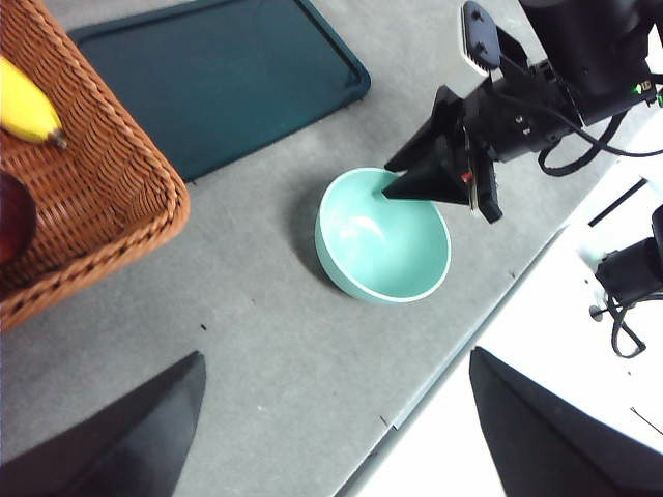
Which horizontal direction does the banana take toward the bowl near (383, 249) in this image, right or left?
Right.
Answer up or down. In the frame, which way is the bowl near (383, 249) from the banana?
Down.
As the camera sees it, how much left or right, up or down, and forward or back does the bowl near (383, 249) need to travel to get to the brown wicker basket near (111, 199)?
Left 208 millimetres; up 36 millimetres; back 96 millimetres.
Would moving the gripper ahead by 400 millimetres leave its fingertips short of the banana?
No.
